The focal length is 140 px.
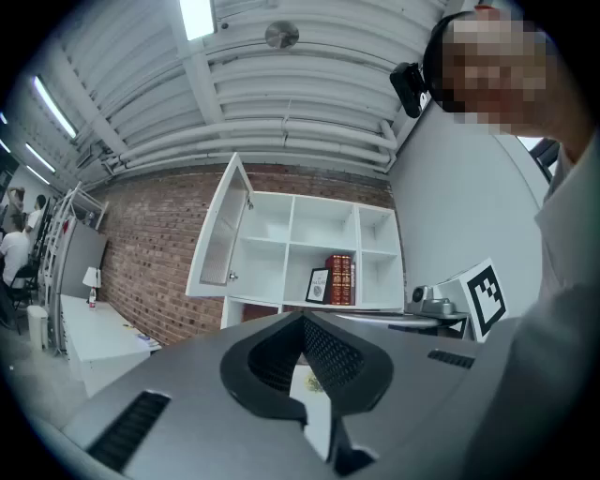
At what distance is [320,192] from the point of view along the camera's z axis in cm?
126.2

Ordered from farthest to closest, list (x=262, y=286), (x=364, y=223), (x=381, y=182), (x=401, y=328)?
(x=381, y=182) > (x=364, y=223) > (x=262, y=286) > (x=401, y=328)

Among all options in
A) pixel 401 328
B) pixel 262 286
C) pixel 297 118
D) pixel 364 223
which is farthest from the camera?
pixel 297 118

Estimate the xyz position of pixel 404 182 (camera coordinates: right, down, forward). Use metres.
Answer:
(1.031, -0.578, 1.155)

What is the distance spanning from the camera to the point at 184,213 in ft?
3.71

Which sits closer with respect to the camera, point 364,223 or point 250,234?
point 250,234

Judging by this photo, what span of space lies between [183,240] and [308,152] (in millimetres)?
1425

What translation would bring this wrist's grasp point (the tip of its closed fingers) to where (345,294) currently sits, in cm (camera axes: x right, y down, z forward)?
(23.3, 23.5, 59.6)

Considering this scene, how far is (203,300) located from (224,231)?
70.3cm

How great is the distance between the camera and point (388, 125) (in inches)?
41.10

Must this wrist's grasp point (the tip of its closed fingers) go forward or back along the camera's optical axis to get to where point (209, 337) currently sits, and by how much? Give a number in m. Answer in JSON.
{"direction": "back", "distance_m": 0.047}

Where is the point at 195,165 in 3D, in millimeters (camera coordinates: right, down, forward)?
(-1251, -903, 1350)

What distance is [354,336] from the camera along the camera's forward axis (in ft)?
0.22

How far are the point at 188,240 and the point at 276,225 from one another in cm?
79.4

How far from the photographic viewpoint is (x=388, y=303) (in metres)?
0.73

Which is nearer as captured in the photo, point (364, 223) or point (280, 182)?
point (364, 223)

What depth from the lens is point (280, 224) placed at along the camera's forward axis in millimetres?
1050

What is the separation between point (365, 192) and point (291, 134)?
2.966 feet

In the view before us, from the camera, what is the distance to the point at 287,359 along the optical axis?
8.3 cm

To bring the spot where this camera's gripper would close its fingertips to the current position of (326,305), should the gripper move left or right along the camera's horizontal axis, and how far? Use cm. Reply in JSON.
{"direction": "right", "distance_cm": 12.7}

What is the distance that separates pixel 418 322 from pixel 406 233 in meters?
1.36

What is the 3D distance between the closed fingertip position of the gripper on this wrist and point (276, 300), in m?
0.61

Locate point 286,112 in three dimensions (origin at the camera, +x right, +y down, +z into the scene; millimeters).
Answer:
(-136, -1287, 1122)

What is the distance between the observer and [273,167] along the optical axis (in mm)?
1350

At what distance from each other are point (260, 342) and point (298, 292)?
0.88 meters

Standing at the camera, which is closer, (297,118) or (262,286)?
(262,286)

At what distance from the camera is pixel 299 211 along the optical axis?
1006 millimetres
